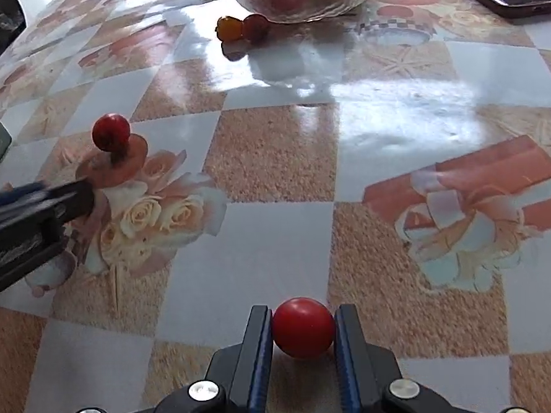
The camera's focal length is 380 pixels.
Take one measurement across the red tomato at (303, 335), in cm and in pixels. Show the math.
True span ≈ 2.0 cm
Opposite edges: (302, 359), (305, 297)
Apparent span = √((305 − 302)² + (359 − 297)²) = 62 px
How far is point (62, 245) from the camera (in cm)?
11.9
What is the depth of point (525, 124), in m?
0.17
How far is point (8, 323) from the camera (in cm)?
15.3
